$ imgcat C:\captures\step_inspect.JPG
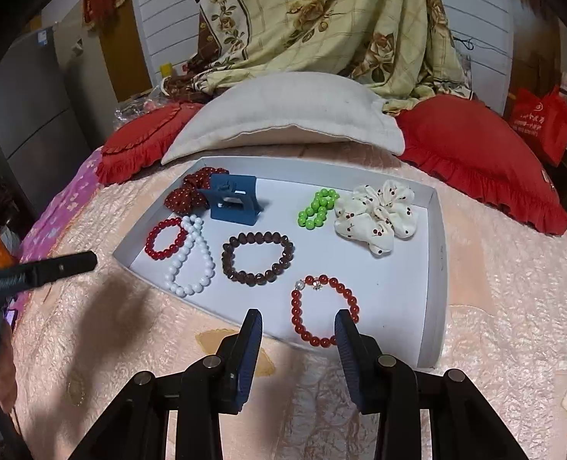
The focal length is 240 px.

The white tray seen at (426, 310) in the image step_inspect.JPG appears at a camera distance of 6.5 inches.
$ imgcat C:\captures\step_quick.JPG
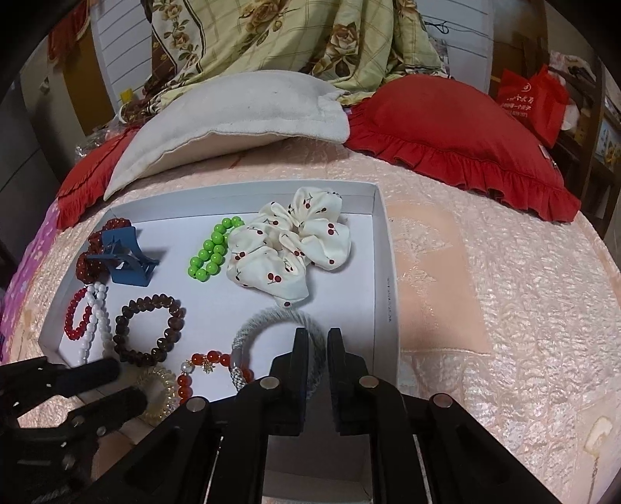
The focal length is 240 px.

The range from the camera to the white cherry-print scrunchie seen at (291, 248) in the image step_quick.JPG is 6.0 inches.
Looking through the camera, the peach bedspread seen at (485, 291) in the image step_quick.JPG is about 5.8 inches away.
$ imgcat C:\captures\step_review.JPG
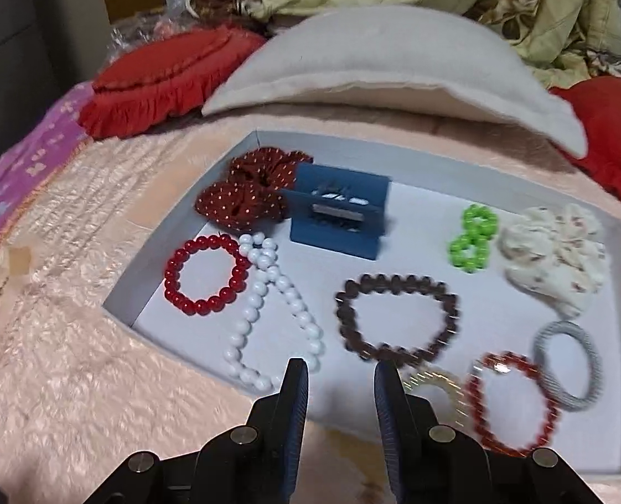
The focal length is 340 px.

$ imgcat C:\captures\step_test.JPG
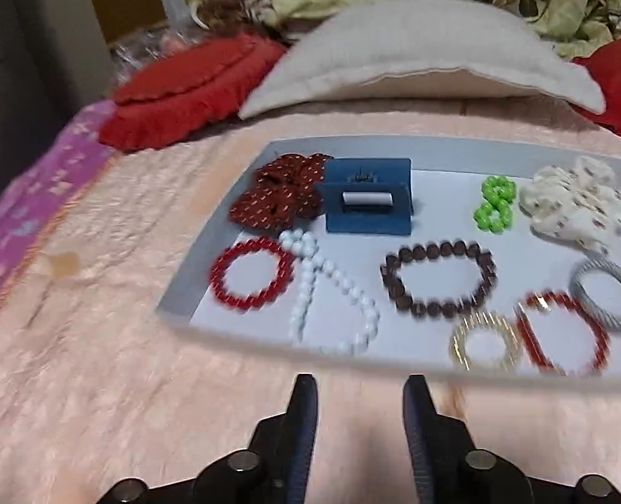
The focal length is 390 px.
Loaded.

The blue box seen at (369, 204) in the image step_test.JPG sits 11.0 inches from the camera.
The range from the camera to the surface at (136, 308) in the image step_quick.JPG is 6.4 inches.
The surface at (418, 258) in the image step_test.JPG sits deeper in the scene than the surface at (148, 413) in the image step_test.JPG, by 1.4 inches.
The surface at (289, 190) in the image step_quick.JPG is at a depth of 7.6 inches.
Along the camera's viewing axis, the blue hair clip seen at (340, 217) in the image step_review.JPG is 8.7 inches out.
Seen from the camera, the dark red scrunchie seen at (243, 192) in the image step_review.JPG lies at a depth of 9.2 inches.
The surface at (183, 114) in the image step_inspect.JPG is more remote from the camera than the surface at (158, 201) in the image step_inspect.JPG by 6.6 inches.
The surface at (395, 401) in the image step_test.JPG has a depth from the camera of 7.3 inches.
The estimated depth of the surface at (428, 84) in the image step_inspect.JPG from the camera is 25.4 inches.
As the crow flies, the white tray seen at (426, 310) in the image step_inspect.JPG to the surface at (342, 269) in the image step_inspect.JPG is 3.4 inches.
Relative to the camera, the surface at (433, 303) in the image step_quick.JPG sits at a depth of 5.8 inches.
